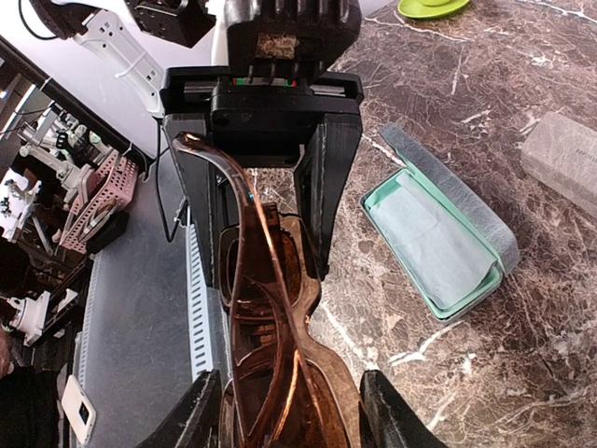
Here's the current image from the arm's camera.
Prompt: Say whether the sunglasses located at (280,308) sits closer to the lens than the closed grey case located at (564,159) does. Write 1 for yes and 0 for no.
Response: 1

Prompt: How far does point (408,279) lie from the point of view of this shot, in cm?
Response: 27.9

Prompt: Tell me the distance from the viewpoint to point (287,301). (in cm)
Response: 11.0

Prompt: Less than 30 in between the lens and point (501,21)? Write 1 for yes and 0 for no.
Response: 1

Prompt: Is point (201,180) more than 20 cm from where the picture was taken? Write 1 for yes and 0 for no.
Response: 0

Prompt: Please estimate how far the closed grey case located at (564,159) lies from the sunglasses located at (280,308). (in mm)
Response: 272

